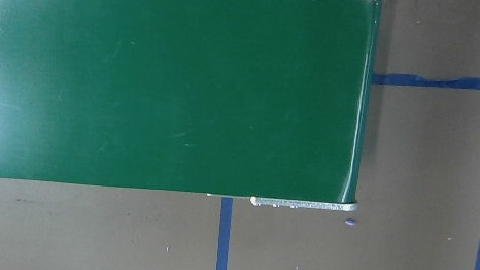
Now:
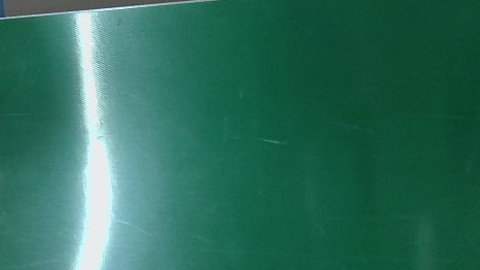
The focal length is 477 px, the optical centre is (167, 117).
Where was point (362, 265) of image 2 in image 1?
[212, 168]
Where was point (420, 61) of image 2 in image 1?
[257, 41]
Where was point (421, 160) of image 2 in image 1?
[252, 103]
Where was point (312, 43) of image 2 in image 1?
[195, 22]
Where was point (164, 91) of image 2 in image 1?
[95, 43]
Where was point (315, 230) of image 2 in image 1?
[186, 144]
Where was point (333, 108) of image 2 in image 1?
[204, 66]
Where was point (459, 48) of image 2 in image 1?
[278, 36]
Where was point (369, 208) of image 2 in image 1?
[219, 132]
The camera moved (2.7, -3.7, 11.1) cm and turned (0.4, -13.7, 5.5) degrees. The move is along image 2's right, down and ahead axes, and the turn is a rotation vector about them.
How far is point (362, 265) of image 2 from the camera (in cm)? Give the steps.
Same point in image 1: (212, 168)
Lens distortion: small
Without the rotation = (212, 168) rotated by (-0.4, 13.7, -5.5) degrees = (337, 164)
Disparity in y = 164 - 265 = -101 px
Pixels from centre = 164 - 117 = 47 px
Depth = (focal length * move down - pixels from centre * move ahead) / disparity = (477 * (-3.7) - 47 * 11.1) / (-101) = (-1764.9 - 521.7) / (-101) = -2286.6 / (-101) = 22.6 cm
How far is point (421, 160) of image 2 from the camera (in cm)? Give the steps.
Same point in image 1: (252, 103)
Lens distortion: small
Without the rotation = (252, 103) rotated by (-0.4, 13.7, -5.5) degrees = (375, 91)
Disparity in y = 91 - 160 = -69 px
Pixels from centre = 91 - 117 = -26 px
Depth = (focal length * move down - pixels from centre * move ahead) / disparity = (477 * (-3.7) - (-26) * 11.1) / (-69) = (-1764.9 - (-288.6)) / (-69) = -1476.3 / (-69) = 21.4 cm
